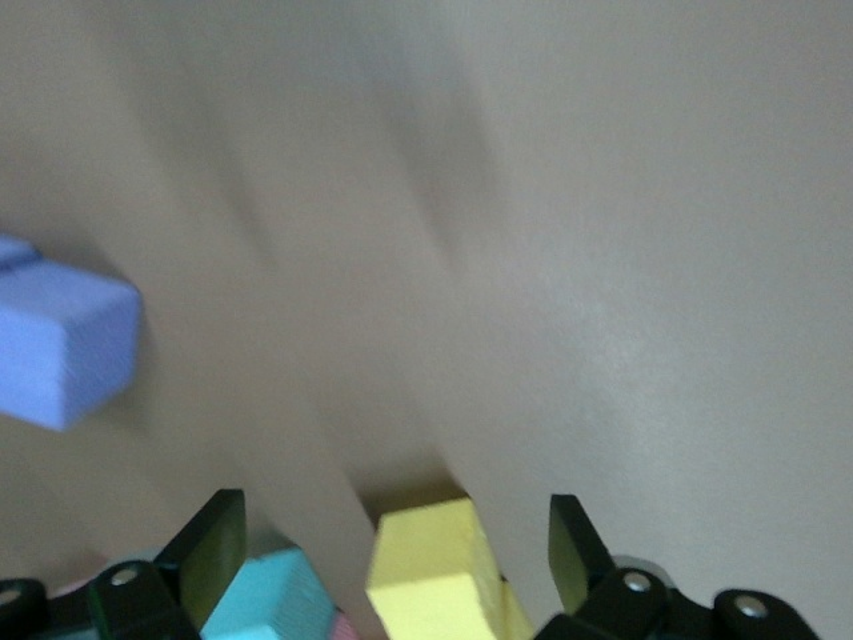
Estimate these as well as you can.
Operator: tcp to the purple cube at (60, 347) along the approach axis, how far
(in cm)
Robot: about 7.9cm
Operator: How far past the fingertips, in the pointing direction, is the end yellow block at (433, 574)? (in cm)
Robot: about 9.8cm
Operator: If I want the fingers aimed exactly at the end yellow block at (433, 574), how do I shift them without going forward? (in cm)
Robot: right 1.2cm, down 7.6cm
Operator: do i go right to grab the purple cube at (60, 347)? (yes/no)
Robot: no
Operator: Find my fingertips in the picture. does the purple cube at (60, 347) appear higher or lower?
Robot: higher
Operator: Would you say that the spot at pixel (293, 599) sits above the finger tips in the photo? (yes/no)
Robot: no
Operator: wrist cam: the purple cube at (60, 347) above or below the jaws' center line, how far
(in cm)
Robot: up 4.5cm
